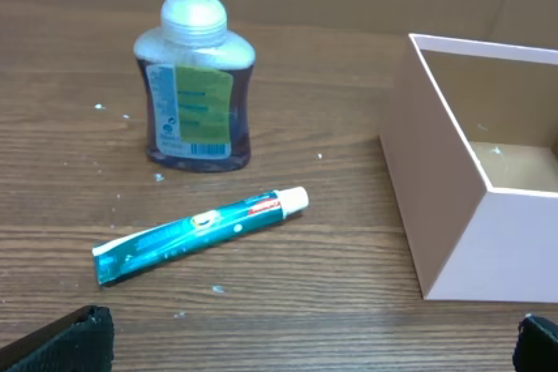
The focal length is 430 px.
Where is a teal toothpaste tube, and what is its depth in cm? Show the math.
Position in the image: (155, 246)
Endpoints: (97, 267), (305, 190)
Size in the image = √((305 − 97)² + (267 − 190)²) = 222 px
Actual size ≈ 14.5 cm
Distance from the camera = focal length × actual size ÷ size in the image = 430 × 14.5 ÷ 222 = 28.1 cm
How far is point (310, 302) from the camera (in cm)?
26.9
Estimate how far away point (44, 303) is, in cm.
24.4
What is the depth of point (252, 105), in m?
0.426
